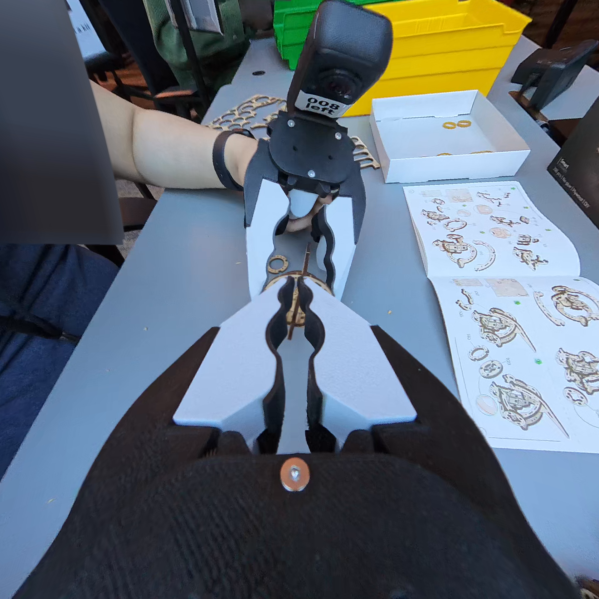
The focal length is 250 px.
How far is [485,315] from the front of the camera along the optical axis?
0.221 m

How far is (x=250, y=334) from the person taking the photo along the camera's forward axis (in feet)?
0.298

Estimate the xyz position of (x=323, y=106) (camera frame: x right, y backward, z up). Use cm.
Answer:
(1.8, -18.6, 14.3)

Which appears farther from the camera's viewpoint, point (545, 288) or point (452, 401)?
point (545, 288)

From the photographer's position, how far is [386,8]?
472 millimetres

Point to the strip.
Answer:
[305, 259]

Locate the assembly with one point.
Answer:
(293, 313)

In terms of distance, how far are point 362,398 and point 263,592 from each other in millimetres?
42

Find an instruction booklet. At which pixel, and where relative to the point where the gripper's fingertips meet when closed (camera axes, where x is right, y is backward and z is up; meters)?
(518, 324), offset (0.189, -0.062, -0.034)

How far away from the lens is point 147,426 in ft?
0.205

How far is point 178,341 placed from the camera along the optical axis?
0.243m

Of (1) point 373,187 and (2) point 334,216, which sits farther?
(1) point 373,187

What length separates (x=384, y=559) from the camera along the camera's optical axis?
40 mm

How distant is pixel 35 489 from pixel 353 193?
1.101 feet

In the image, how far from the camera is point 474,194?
12.52 inches

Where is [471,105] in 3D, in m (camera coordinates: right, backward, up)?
(0.284, -0.416, 0.321)

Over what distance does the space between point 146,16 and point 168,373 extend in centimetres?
143.7

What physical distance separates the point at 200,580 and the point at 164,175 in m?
0.422

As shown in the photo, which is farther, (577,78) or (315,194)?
(577,78)

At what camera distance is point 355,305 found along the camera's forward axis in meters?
0.249
